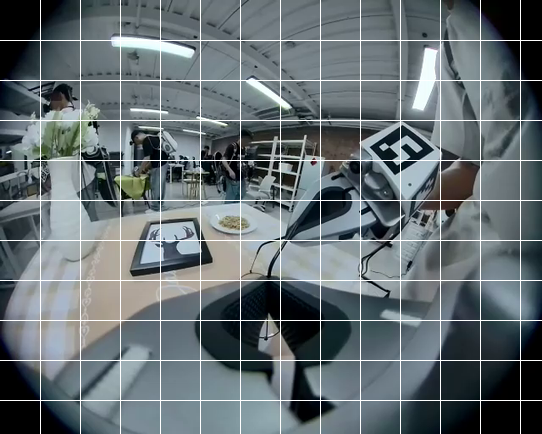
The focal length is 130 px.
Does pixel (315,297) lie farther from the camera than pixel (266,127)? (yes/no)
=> no
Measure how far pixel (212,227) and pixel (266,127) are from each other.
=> 5.24 metres
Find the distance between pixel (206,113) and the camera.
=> 3.75 metres
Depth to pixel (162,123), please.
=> 3.84 metres
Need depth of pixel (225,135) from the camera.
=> 5.15 metres
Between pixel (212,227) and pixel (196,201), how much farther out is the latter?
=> 2.63 metres
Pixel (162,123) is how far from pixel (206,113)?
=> 2.25 metres
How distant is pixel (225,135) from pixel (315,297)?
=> 6.55 metres
